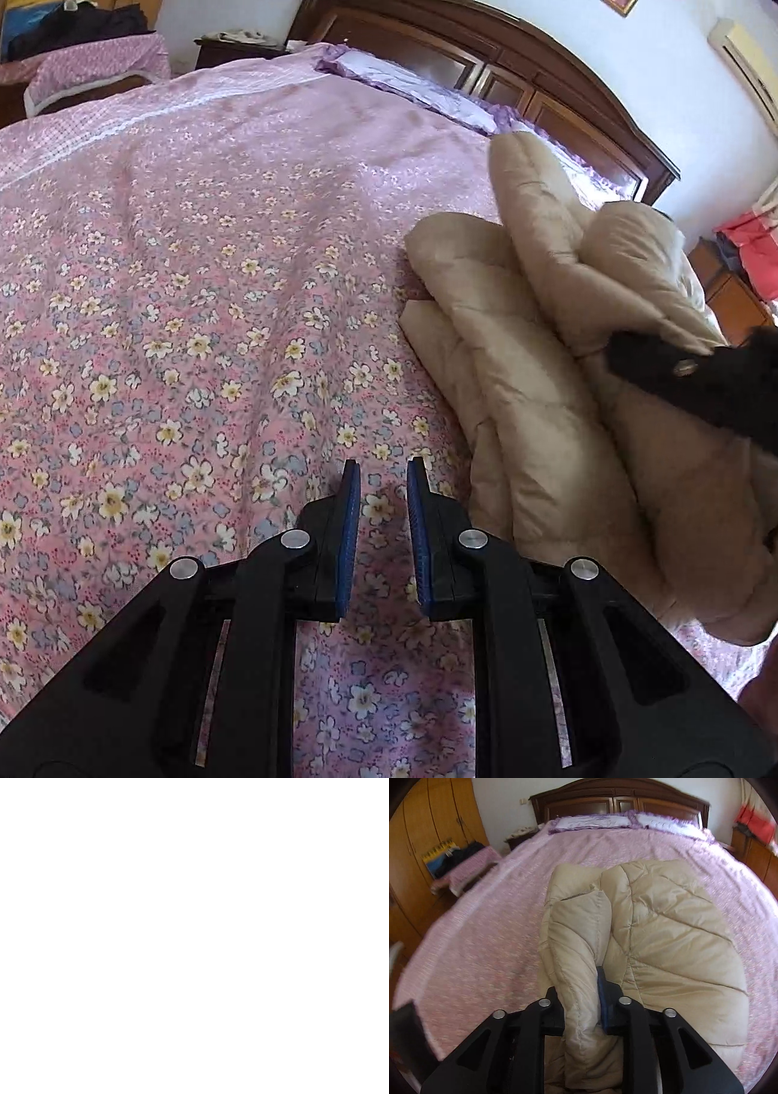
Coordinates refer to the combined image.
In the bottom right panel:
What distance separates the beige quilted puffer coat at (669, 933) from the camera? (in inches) ~5.5 inches
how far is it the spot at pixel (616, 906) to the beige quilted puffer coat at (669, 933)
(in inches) ~2.6 inches
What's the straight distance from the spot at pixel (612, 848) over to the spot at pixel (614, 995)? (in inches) ~24.0 inches
